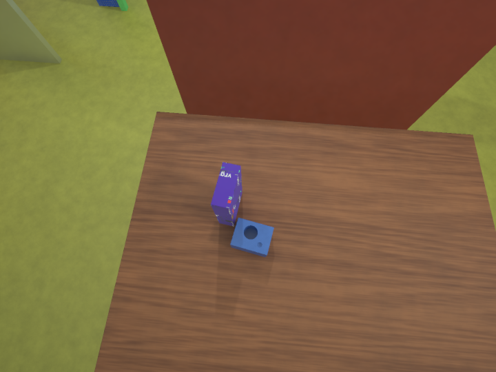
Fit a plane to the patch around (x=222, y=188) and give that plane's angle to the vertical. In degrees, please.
90

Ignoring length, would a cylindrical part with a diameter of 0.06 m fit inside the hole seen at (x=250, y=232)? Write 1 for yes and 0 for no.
0

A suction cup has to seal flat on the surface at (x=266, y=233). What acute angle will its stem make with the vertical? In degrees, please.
0

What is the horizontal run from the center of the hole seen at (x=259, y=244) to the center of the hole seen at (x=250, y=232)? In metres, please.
0.03

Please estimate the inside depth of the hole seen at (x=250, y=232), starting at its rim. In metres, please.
0.03

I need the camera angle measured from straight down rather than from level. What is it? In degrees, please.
20

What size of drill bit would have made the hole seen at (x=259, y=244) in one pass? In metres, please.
0.01

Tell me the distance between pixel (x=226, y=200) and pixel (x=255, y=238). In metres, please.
0.13

